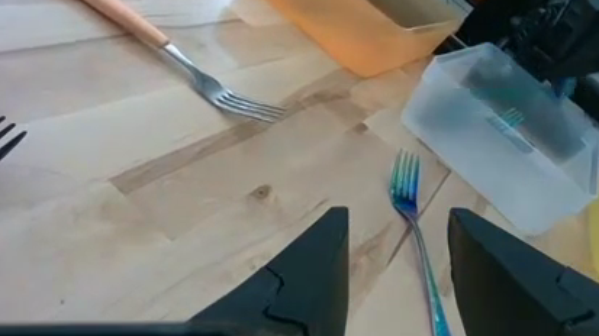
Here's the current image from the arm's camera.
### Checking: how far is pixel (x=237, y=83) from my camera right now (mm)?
349 millimetres

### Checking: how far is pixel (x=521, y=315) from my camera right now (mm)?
67 millimetres

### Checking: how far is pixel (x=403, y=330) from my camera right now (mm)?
256 millimetres

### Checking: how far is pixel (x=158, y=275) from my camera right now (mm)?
212 millimetres

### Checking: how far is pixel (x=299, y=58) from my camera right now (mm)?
429 millimetres

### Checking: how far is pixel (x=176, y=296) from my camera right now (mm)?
209 millimetres

